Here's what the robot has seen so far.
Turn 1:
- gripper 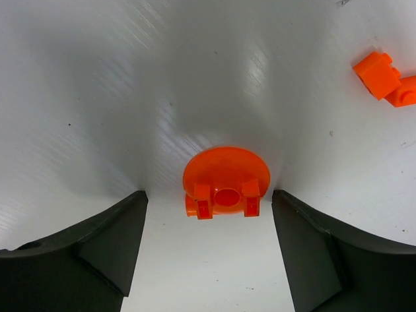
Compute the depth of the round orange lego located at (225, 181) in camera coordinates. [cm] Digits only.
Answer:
13.1
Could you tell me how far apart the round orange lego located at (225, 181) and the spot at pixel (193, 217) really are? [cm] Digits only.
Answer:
4.3
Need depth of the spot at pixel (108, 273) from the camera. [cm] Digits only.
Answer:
9.5
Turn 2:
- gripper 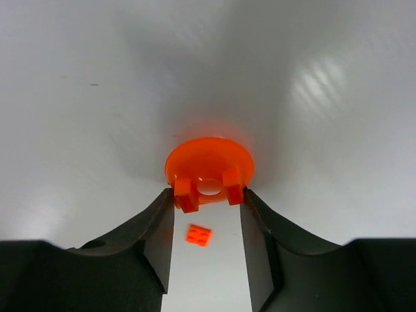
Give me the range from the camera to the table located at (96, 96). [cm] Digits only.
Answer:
13.1
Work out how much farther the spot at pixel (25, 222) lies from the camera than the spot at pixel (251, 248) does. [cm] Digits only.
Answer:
9.6
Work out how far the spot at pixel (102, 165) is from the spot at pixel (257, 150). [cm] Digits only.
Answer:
9.3
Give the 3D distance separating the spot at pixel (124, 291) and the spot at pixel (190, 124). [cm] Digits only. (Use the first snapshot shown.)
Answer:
7.9
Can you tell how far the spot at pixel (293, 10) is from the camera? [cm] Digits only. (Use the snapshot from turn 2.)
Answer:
9.7
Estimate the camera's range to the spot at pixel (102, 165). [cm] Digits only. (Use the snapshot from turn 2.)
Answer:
15.7
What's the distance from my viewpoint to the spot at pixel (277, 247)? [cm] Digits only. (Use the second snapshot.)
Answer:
7.0
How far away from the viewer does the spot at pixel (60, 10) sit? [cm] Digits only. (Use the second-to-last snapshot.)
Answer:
9.2
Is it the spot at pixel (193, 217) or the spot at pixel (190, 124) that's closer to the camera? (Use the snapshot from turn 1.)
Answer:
spot at pixel (190, 124)
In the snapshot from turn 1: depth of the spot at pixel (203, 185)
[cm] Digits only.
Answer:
13.2
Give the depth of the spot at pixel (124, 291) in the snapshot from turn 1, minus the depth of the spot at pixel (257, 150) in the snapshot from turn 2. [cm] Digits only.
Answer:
-2.2
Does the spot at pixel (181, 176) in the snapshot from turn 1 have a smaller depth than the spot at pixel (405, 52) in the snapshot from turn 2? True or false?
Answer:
False
